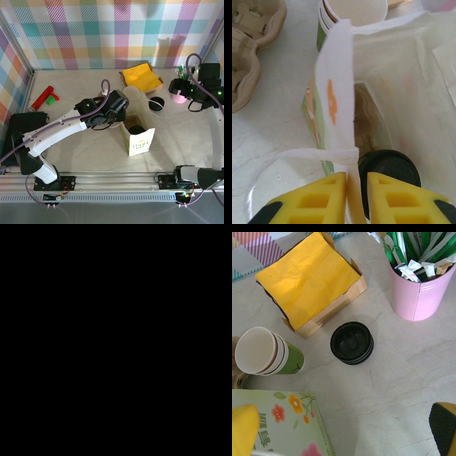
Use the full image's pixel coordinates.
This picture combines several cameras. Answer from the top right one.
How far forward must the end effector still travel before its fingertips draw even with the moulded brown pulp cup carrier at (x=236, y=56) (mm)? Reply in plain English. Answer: Along the tool axis, the moulded brown pulp cup carrier at (x=236, y=56) sits beyond the tool tip by 204 millimeters.
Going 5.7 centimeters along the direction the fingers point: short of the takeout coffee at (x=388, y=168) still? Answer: Yes.
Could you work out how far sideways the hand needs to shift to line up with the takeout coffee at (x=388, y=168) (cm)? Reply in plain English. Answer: Measured sideways from the fingers, the position of the takeout coffee at (x=388, y=168) is 3.9 centimeters right.
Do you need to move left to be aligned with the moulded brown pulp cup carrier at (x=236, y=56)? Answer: Yes.
